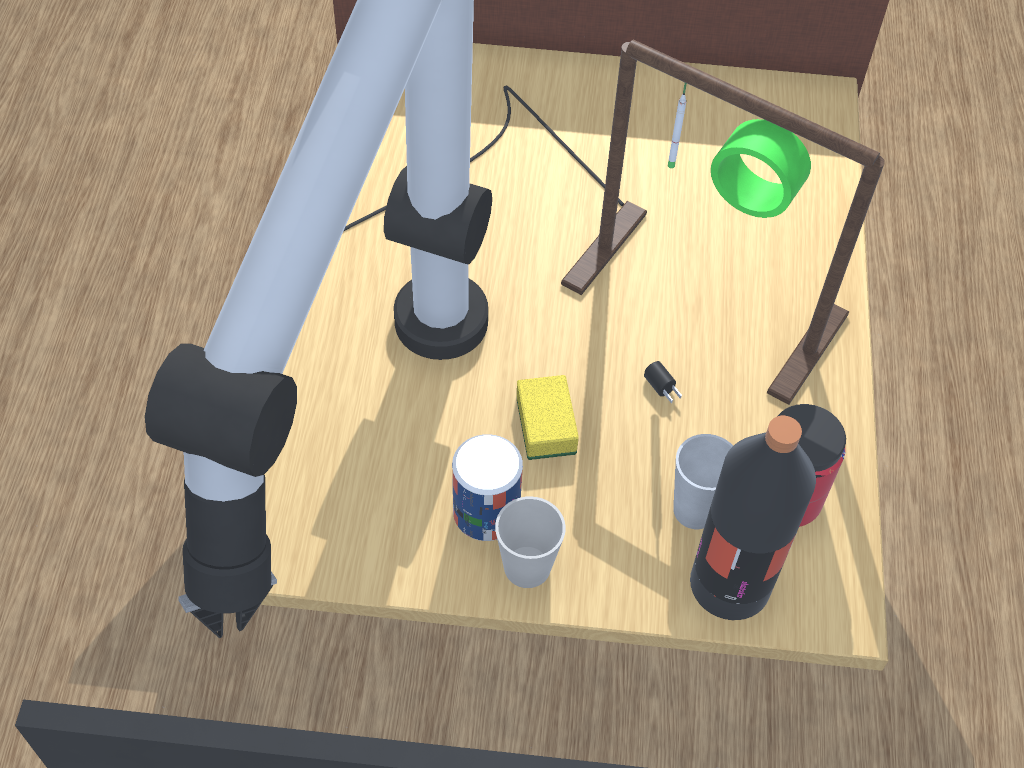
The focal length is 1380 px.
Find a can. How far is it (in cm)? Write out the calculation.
Location: (484, 483)
Opposite edges: (453, 487), (520, 487)
Size in the image = 520 - 453 = 67 px
Real size ≈ 7.0 cm
Distance = focal length × real size / size in the image = 1380 × 7.0 / 67 = 144.2 cm
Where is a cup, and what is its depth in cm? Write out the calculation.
Location: (529, 537)
Opposite edges: (523, 497), (542, 582)
Size in the image = √((542 - 523)² + (582 - 497)²) = 87 px
Real size ≈ 9.5 cm
Distance = focal length × real size / size in the image = 1380 × 9.5 / 87 = 150.7 cm
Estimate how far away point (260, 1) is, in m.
3.134
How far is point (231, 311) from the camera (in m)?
1.127
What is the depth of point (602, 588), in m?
1.489
